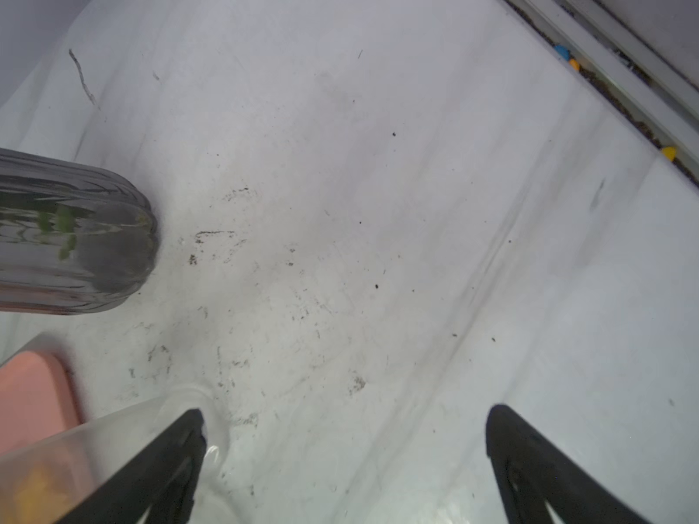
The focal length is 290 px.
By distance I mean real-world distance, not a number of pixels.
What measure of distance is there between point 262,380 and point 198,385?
0.168 ft

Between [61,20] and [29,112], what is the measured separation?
91 millimetres

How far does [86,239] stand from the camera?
0.178m

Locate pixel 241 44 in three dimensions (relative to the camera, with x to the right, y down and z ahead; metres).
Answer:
(-0.085, -0.159, 0.226)

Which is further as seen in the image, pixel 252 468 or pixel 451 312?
pixel 252 468

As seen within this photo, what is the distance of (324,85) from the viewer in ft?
0.673

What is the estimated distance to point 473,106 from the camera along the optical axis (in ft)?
0.586

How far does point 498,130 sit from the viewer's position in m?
0.174

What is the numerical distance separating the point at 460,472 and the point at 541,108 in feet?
0.639

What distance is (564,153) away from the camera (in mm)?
164

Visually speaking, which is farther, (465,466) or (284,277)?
(284,277)

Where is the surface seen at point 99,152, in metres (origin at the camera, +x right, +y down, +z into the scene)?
(-0.222, -0.091, 0.255)

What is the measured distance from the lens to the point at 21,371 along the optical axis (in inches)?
9.78

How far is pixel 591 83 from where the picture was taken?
0.550 feet

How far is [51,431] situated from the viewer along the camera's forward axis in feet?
0.767

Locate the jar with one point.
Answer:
[110,453]

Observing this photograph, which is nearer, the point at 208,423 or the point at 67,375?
the point at 208,423

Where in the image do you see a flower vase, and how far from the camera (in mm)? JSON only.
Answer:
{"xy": [41, 226], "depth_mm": 160}

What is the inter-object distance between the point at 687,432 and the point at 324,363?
179 millimetres
